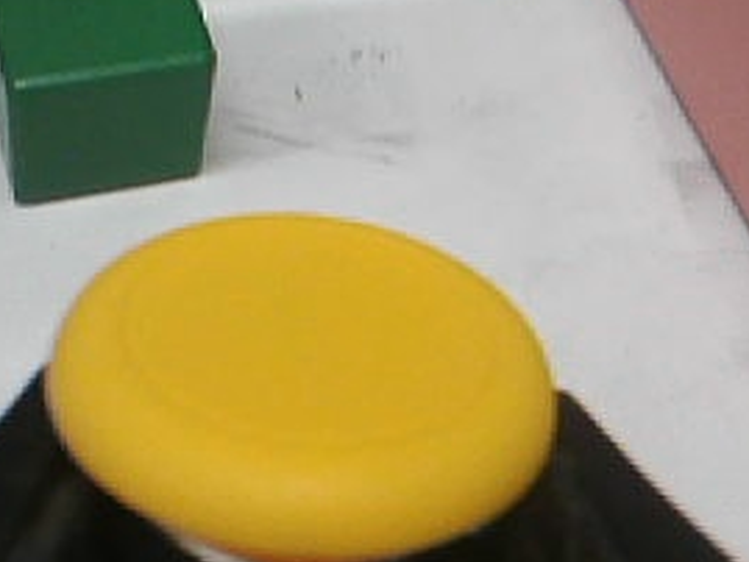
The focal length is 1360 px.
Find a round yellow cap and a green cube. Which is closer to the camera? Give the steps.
Round yellow cap: at (302, 393), depth ≈ 10.0 cm
Green cube: at (98, 45), depth ≈ 31.1 cm
Compare the depths: 10.0 < 31.1
Closer to the camera: round yellow cap
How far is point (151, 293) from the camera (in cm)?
10.9
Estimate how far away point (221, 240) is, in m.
0.12
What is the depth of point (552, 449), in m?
0.10
